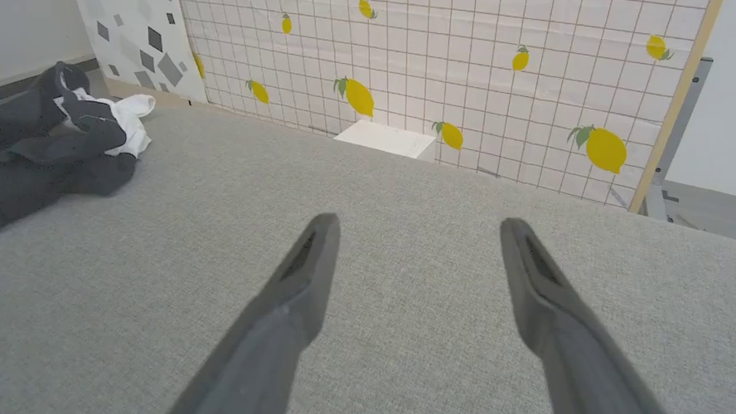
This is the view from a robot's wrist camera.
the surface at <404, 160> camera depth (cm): 46.3
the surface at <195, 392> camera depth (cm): 6.6
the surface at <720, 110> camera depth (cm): 78.7
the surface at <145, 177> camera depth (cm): 43.6
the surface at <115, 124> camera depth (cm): 40.9
